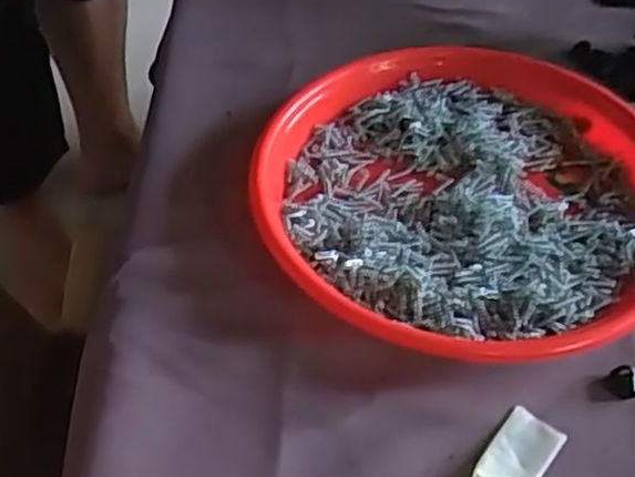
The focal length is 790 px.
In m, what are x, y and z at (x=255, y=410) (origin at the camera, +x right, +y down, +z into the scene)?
(-0.030, 0.083, 0.381)

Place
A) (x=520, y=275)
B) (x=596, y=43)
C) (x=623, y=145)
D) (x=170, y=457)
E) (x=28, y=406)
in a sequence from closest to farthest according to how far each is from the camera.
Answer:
1. (x=170, y=457)
2. (x=520, y=275)
3. (x=623, y=145)
4. (x=596, y=43)
5. (x=28, y=406)

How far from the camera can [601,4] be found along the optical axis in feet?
1.971

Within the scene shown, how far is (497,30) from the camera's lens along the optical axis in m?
0.587

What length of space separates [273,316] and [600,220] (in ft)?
0.618

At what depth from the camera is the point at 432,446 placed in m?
0.372

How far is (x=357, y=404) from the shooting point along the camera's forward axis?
1.259ft

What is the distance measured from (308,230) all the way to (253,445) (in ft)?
0.415

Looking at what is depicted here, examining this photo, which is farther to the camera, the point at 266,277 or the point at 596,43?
the point at 596,43

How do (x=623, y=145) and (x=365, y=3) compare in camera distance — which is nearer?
(x=623, y=145)

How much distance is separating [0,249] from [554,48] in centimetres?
91.2

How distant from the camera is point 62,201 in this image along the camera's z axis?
46.25 inches

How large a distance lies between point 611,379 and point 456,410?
3.05 inches

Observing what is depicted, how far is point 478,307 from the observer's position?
1.332ft

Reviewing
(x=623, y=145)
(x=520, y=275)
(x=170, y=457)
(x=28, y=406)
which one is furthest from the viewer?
(x=28, y=406)

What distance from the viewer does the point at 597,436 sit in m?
0.378

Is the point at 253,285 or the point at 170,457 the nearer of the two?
the point at 170,457

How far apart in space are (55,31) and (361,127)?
67.0 cm

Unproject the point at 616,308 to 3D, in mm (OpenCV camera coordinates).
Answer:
(146, 34, 397)

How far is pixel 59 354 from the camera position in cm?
78.1

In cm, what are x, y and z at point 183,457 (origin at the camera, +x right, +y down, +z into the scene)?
(-6.2, 10.1, 36.5)

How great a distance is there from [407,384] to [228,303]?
10.2 centimetres

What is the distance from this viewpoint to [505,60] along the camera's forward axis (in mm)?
522
